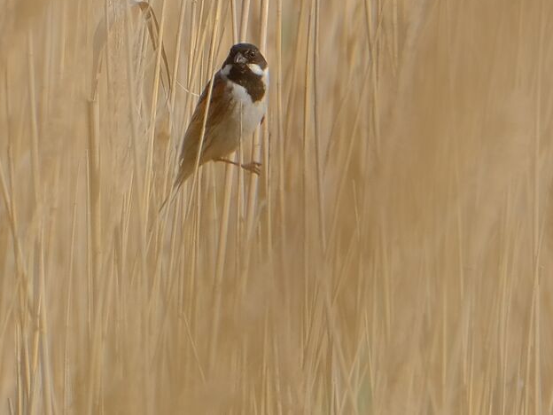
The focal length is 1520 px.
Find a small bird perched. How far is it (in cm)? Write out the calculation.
Position in the image: (226, 112)
Edge pixels: (175, 188), (257, 48)
Size in the image = sqrt((257 - 175)^2 + (188 - 48)^2) = 162 px
True size ≈ 13.0 cm
Depth = focal length * true size / size in the image = 1520 * 13.0 / 162 = 122.0 cm
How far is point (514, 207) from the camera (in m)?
0.986
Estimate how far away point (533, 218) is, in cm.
98.8
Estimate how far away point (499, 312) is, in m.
0.954
